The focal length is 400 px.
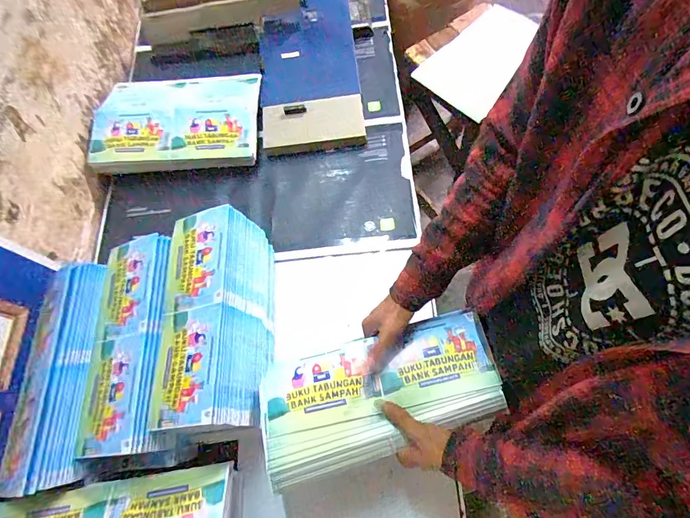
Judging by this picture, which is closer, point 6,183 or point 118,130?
point 6,183

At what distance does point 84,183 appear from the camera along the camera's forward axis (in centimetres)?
82.4

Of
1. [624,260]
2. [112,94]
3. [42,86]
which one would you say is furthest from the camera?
[112,94]

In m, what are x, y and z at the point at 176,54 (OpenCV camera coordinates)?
(-0.395, -0.487, 0.991)

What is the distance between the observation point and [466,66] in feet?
3.792

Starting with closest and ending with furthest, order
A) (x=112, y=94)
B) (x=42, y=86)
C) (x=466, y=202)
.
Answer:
(x=466, y=202) → (x=42, y=86) → (x=112, y=94)

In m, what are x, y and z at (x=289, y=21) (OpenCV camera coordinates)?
(-0.124, -0.552, 0.943)

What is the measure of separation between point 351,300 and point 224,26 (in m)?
0.698

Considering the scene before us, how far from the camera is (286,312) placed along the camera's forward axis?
771mm

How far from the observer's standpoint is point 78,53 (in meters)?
0.845

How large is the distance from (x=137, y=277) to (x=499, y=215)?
0.533m

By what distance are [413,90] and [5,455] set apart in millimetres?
1126

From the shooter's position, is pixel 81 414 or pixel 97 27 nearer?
pixel 81 414

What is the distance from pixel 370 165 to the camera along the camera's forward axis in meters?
0.791

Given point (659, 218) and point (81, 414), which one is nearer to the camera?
point (659, 218)

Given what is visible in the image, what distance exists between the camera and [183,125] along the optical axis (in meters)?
0.811

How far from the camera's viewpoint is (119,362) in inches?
23.41

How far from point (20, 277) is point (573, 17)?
0.785 metres

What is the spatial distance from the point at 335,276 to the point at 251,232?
0.567ft

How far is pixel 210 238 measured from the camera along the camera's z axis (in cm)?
61.1

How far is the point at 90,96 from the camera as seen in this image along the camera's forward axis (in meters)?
0.874

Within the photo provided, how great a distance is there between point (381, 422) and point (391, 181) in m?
0.450

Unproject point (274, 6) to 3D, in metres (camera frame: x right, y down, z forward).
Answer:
(-0.153, -0.560, 0.904)
